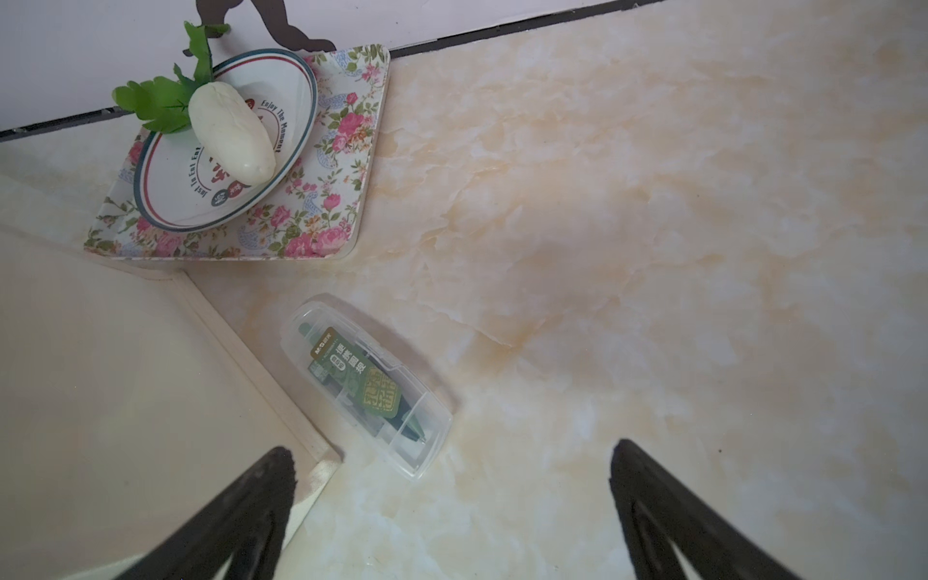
Input: To get to the white radish, what vertical direction in the photo does the floral tray at column 304, row 222 need to move in?
Output: up
Input: is the white radish too wide for a gripper opening of 37 mm? Reply YES or NO.
Output: YES
Input: Which way, right or left, should the floral tray at column 304, row 222 be shifted to be centred horizontally in the image?
Output: right
